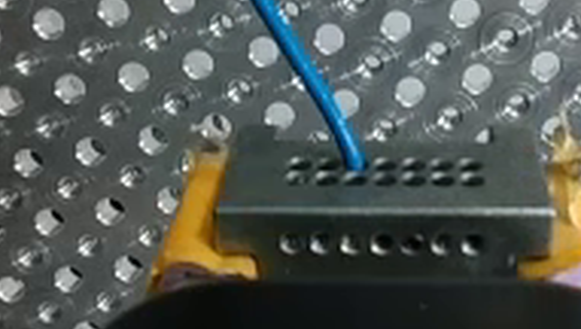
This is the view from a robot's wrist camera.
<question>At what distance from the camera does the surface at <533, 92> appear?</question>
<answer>11.4 inches or so.</answer>
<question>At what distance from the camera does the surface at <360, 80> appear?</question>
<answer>11.7 inches or so.</answer>
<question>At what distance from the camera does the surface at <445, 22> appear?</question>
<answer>11.3 inches or so.</answer>
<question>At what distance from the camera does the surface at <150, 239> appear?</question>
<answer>12.2 inches or so.</answer>
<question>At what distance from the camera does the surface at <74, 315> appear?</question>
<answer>12.8 inches or so.</answer>
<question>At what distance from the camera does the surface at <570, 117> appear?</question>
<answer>11.4 inches or so.</answer>
